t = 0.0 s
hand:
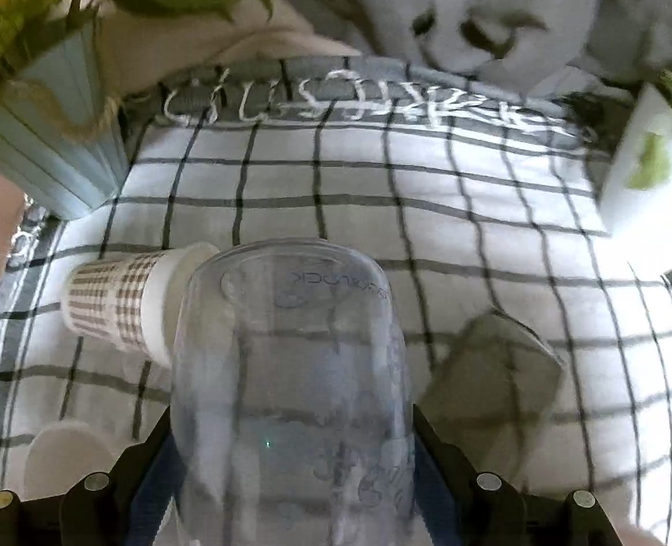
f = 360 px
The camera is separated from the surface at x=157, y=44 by 258 mm.
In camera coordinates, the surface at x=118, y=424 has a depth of 173 mm.
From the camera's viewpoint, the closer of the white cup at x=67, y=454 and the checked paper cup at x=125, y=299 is the white cup.
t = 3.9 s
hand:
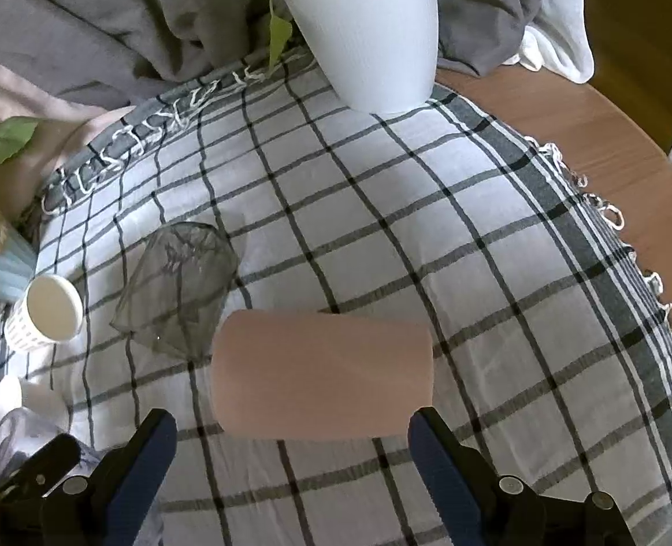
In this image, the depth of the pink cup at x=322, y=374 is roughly 159 mm.
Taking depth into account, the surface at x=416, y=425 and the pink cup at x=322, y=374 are 65 mm apart.
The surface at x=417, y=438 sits 100 mm from the camera.
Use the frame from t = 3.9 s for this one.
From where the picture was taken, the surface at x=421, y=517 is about 165 mm away.
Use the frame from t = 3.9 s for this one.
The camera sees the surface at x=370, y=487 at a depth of 180 mm.
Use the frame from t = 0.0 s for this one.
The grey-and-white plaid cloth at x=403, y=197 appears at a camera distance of 276 mm.
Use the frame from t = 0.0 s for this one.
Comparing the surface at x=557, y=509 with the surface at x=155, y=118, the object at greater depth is the surface at x=155, y=118.
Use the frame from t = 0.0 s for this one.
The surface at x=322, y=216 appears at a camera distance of 263 mm.
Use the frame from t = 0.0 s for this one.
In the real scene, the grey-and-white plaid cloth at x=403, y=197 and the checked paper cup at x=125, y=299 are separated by 211 mm, point to point.
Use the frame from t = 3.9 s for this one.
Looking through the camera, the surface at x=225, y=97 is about 413 mm away.
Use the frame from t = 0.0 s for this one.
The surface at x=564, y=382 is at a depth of 202 mm.
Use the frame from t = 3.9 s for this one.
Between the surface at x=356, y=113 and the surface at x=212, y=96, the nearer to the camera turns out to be the surface at x=356, y=113.
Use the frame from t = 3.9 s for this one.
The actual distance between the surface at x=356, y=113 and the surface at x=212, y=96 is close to 204 mm.
